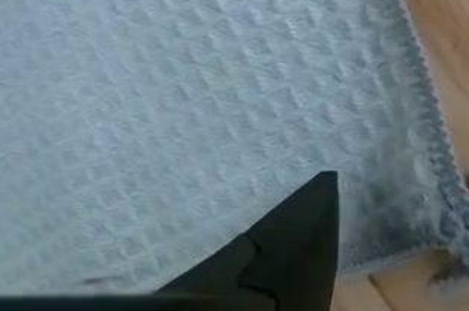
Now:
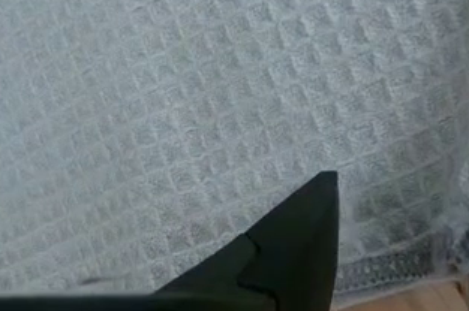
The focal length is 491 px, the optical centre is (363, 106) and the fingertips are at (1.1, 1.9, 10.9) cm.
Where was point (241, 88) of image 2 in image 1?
[158, 104]
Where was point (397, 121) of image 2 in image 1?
[306, 126]
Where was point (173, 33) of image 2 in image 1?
[90, 54]
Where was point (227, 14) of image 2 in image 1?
[138, 33]
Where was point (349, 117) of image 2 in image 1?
[260, 124]
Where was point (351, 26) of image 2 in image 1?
[254, 38]
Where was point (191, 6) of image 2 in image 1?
[104, 28]
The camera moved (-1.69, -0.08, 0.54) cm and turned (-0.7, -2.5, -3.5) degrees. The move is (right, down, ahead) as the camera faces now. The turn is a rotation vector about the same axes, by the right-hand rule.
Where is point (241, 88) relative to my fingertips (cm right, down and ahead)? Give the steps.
Match in image 1: (158, 104)
Lens distortion: small
Without the rotation = (158, 104) rotated by (0.7, 2.5, 3.5) degrees = (183, 86)
Shift in x = 183 - 241 = -58 px
Pixels from centre = 183 - 363 = -180 px
Depth = (focal length * move right - pixels from centre * move ahead) / shift = (491 * (-1.69) - (-180) * 0.54) / (-58) = (-829.79 - (-97.2)) / (-58) = -732.59 / (-58) = 12.6 cm
Right of the camera = (x - centre x) * depth / focal length = (241 - 363) * 12.6 / 491 = -3.1 cm
Down from the camera = (y - centre y) * depth / focal length = (88 - 106) * 12.6 / 491 = -0.5 cm
Offset = (right, down, depth) - fingertips = (-3.1, -0.5, 12.6) - (1.1, 1.9, 10.9) = (-4.2, -2.4, 1.7) cm
Between the fingers? no
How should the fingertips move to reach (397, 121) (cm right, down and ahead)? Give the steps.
Match in image 1: (306, 126)
Lens distortion: small
Without the rotation = (306, 126) rotated by (0.7, 2.5, 3.5) degrees = (327, 117)
Shift in x = 327 - 397 = -70 px
Pixels from centre = 327 - 363 = -36 px
Depth = (focal length * move right - pixels from centre * move ahead) / shift = (491 * (-1.69) - (-36) * 0.54) / (-70) = (-829.79 - (-19.44)) / (-70) = -810.35 / (-70) = 11.6 cm
Right of the camera = (x - centre x) * depth / focal length = (397 - 363) * 11.6 / 491 = 0.8 cm
Down from the camera = (y - centre y) * depth / focal length = (121 - 106) * 11.6 / 491 = 0.4 cm
Offset = (right, down, depth) - fingertips = (0.8, 0.4, 11.6) - (1.1, 1.9, 10.9) = (-0.3, -1.5, 0.7) cm
Between the fingers? maybe
